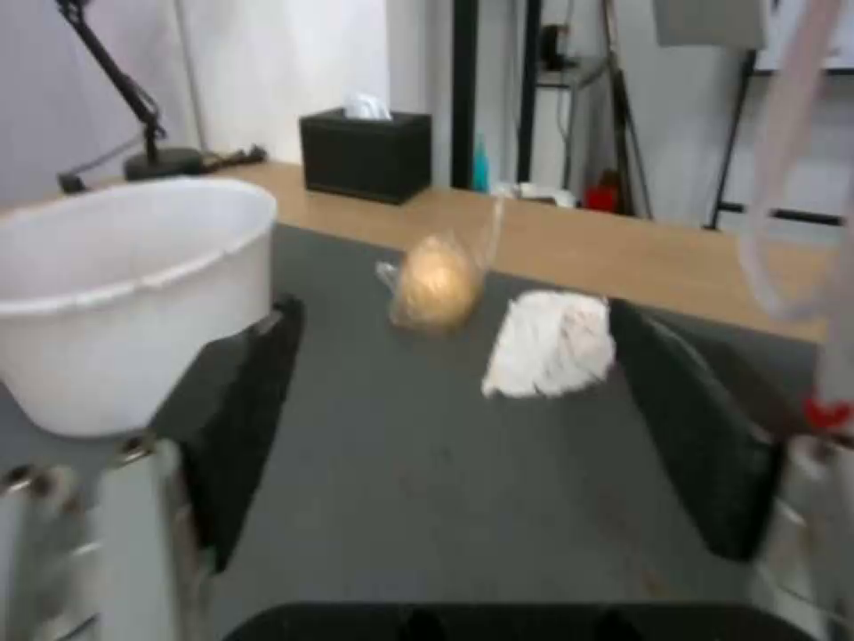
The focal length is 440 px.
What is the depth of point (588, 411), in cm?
33.1
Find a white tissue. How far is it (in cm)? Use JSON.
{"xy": [363, 108], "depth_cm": 74.8}
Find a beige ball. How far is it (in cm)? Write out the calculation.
Position in the image: (440, 279)
Edges: (400, 275), (479, 290)
Size in pixels = √((479 − 400)² + (290 − 275)²) = 80 px
Actual size ≈ 7.7 cm
Depth = focal length × actual size / size in pixels = 440 × 7.7 / 80 = 42.4 cm
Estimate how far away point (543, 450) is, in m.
0.304
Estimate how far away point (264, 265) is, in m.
0.367
